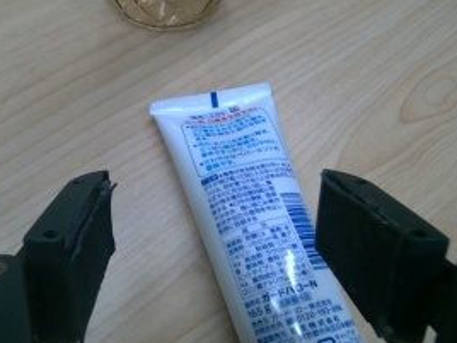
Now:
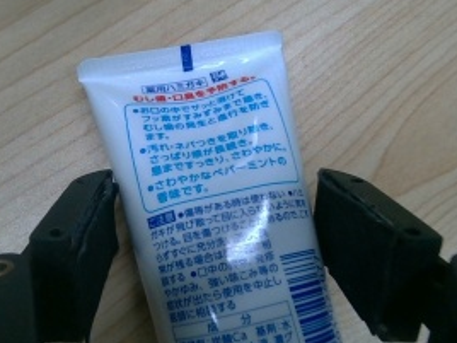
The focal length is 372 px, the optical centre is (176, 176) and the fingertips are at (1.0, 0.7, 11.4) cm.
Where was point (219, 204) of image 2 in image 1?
[242, 169]
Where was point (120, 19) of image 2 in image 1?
[171, 81]
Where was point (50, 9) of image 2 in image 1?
[128, 76]
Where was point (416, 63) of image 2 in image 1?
[354, 102]
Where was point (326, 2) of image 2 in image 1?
[294, 70]
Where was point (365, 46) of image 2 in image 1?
[321, 94]
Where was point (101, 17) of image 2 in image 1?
[159, 80]
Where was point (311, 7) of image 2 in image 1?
[286, 73]
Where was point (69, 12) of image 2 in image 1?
[139, 77]
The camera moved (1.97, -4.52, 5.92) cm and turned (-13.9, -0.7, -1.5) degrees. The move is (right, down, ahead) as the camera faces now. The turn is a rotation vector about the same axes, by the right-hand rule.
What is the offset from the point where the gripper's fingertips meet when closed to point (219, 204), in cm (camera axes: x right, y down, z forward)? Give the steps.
Match in image 1: (242, 169)
Lens distortion: small
Without the rotation = (242, 169) rotated by (13.9, 0.7, 1.5) degrees = (250, 78)
Parallax in y = 78 - 204 = -126 px
Pixels from centre = 78 - 176 = -98 px
Depth = (focal length · move down - pixels from centre · move ahead) / parallax = (372 · (-4.52) - (-98) · 5.92) / (-126) = (-1681.44 - (-580.16)) / (-126) = -1101.28 / (-126) = 8.7 cm
Right of the camera = (x - centre x) · depth / focal length = (219 - 176) · 8.7 / 372 = 1.0 cm
Down from the camera = (y - centre y) · depth / focal length = (204 - 176) · 8.7 / 372 = 0.7 cm
From the fingertips = (right, down, depth) - fingertips = (1.0, 0.7, 8.7) - (1.0, 0.7, 11.4) = (0.0, 0.0, -2.7) cm
Would the fingertips close on that exact spot? yes
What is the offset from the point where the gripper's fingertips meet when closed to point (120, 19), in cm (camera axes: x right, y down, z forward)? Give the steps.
Match in image 1: (171, 81)
Lens distortion: small
Without the rotation = (171, 81) rotated by (13.9, 0.7, 1.5) degrees = (179, -24)
Parallax in x = 179 - 120 = 59 px
Pixels from centre = 179 - 176 = 3 px
Depth = (focal length · move right - pixels from centre · move ahead) / parallax = (372 · 1.97 - 3 · 5.92) / 59 = (732.84 - 17.76) / 59 = 715.08 / 59 = 12.1 cm
Right of the camera = (x - centre x) · depth / focal length = (120 - 176) · 12.1 / 372 = -1.8 cm
Down from the camera = (y - centre y) · depth / focal length = (19 - 176) · 12.1 / 372 = -5.1 cm
From the fingertips = (right, down, depth) - fingertips = (-1.8, -5.1, 12.1) - (1.0, 0.7, 11.4) = (-2.8, -5.8, 0.7) cm
Would the fingertips close on that exact spot? no
